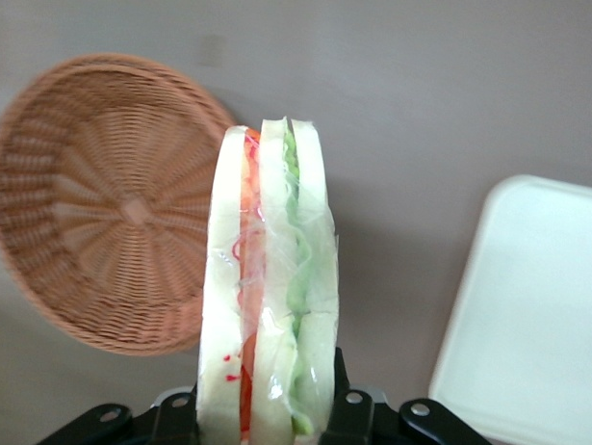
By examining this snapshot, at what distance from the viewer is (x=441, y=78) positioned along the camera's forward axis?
0.346 meters

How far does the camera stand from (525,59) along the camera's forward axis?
0.332 meters

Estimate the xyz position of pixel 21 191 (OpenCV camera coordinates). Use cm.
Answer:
(-29.1, -3.3, 39.9)

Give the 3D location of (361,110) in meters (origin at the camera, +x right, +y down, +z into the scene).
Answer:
(0.064, -0.109, 0.362)

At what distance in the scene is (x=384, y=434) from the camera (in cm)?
10.1

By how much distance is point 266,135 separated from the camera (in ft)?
0.595

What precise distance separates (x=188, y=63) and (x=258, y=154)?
0.868 ft

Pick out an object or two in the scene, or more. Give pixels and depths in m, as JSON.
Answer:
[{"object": "sandwich", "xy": [270, 301], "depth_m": 0.130}]

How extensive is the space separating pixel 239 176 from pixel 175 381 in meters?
0.371

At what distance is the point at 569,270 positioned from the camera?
34.9cm

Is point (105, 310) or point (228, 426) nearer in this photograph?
point (228, 426)

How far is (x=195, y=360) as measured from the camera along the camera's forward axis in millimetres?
437

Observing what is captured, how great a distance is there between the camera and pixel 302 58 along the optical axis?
364mm

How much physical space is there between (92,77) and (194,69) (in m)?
0.095

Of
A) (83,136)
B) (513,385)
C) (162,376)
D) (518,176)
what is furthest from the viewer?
(162,376)

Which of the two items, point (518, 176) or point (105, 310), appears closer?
point (518, 176)

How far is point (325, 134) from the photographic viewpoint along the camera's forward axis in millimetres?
371

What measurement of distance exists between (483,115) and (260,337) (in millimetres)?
321
